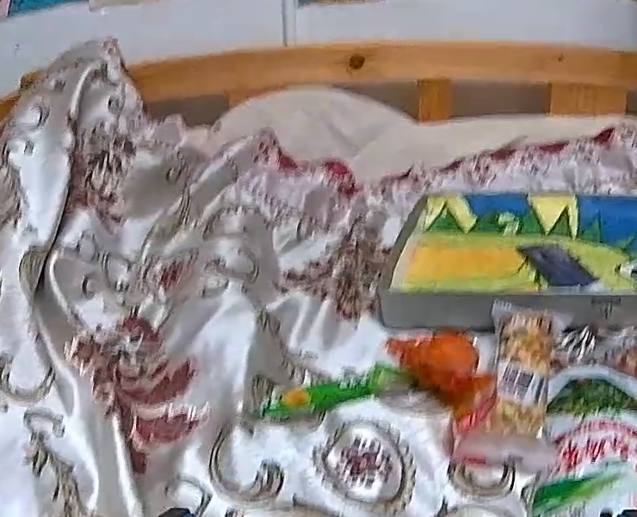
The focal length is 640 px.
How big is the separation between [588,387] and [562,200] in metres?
0.35

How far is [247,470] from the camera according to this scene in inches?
13.96

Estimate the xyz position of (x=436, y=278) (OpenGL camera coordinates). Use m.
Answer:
(0.112, -0.018, -0.598)

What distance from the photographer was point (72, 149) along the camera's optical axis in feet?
2.02

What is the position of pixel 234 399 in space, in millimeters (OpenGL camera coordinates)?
(-56, -90, -406)

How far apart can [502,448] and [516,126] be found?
56.4 centimetres

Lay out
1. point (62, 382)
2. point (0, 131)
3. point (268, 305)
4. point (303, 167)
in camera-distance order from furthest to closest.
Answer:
point (303, 167), point (0, 131), point (268, 305), point (62, 382)

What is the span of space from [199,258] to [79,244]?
4.35 inches

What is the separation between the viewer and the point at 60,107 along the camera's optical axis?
2.098 feet

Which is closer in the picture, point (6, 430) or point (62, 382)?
point (6, 430)

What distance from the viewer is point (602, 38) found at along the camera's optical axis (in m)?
0.87

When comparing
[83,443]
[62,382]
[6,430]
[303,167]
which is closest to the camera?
[6,430]

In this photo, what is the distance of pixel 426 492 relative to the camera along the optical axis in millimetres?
343

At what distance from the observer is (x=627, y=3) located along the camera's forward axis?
2.773 feet

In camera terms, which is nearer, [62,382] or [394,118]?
[62,382]

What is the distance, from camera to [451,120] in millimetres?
875

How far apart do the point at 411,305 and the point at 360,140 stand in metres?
0.37

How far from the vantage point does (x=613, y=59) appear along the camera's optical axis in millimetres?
826

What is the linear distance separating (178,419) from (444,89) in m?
0.63

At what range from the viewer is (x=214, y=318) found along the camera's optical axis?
0.47 meters

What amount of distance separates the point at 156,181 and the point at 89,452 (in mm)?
399

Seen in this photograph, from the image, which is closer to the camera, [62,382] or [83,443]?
[83,443]

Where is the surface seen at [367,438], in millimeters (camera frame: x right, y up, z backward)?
(30, -112, -388)
